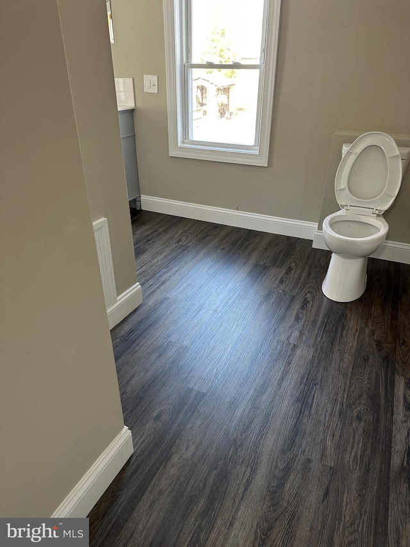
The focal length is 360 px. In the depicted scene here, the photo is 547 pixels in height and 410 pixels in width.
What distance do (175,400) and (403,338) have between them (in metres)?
1.30

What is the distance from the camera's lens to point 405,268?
8.86 ft

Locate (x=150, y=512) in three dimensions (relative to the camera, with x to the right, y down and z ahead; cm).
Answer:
(-18, 81, 123)

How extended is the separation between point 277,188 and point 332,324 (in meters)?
1.36

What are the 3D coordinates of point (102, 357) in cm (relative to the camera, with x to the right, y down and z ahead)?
(-32, 26, 114)

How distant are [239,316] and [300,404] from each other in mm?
684

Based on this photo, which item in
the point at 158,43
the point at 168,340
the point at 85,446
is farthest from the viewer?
the point at 158,43

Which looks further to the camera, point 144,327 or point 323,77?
point 323,77

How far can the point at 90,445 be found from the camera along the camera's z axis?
3.90ft

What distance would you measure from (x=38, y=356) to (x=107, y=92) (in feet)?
4.14

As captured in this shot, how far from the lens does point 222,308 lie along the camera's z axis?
2254mm

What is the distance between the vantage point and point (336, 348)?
6.37 feet

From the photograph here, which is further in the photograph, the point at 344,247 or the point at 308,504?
the point at 344,247

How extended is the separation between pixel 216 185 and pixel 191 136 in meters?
0.49

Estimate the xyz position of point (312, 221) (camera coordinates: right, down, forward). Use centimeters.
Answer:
(89, -43, 303)

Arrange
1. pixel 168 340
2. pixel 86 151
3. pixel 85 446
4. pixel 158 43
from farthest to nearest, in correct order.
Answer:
pixel 158 43
pixel 168 340
pixel 86 151
pixel 85 446

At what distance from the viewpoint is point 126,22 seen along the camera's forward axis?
2904mm

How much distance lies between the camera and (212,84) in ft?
9.75

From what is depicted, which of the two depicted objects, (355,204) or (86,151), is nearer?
(86,151)

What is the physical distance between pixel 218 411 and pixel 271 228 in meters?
1.97

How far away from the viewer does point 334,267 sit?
2.29m

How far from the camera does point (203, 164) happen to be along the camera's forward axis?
126 inches

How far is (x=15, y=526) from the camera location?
945mm
